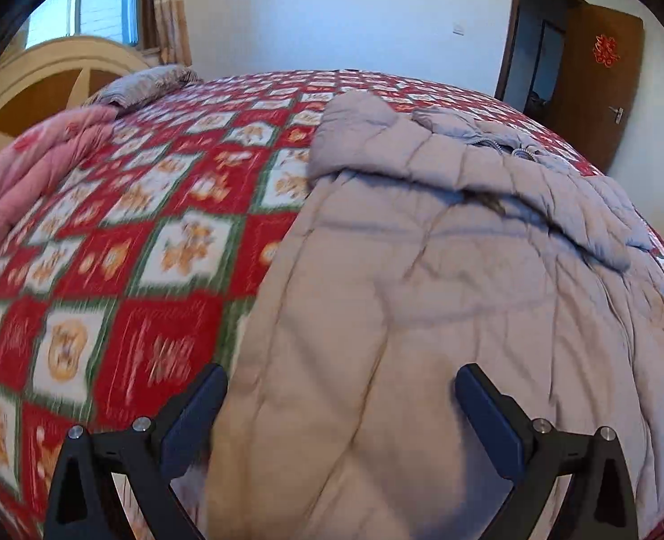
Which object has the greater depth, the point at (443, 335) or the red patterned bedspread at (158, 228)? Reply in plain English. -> Out of the point at (443, 335) and the red patterned bedspread at (158, 228), the one further from the camera is the red patterned bedspread at (158, 228).
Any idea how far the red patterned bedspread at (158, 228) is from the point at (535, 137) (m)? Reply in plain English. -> The segment joining the red patterned bedspread at (158, 228) and the point at (535, 137) has a length of 0.875m.
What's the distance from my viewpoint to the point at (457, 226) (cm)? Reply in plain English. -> Relative to the camera, the point at (457, 226) sits at a depth of 17.4cm.
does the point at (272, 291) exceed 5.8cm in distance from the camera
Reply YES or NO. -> YES.
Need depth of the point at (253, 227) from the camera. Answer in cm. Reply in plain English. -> The point at (253, 227) appears at a camera distance of 21.9cm.
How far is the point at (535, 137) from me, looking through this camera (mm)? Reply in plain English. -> The point at (535, 137) appears at a camera distance of 557mm.
